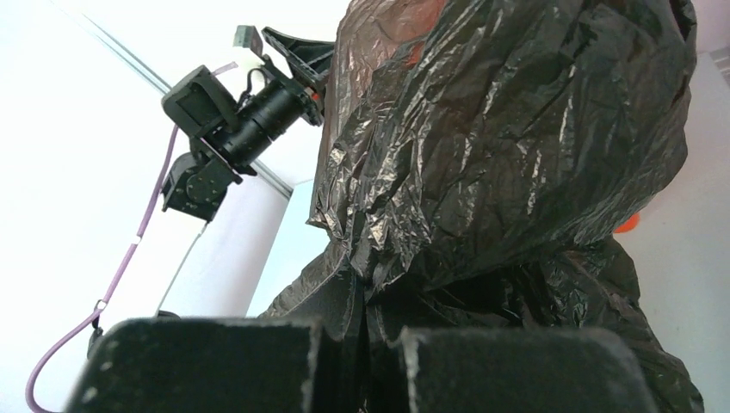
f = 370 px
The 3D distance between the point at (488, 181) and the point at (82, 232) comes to 96.5 cm.
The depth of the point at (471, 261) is 10.3 cm.
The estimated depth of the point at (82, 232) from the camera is 80.2 cm.
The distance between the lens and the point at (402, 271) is 9.8 cm.
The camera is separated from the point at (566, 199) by 10.4 cm.
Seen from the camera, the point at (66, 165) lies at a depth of 80.3 cm.
